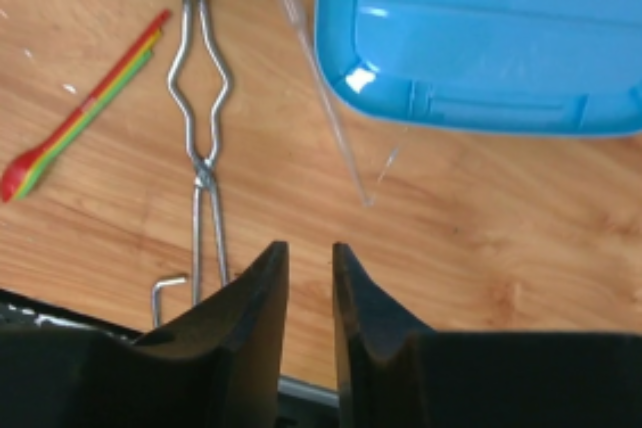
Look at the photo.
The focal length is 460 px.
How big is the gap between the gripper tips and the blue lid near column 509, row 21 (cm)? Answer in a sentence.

It measures 19.8 cm.

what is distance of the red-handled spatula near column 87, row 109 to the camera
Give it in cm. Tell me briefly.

25.3 cm.

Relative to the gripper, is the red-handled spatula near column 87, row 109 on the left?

Yes

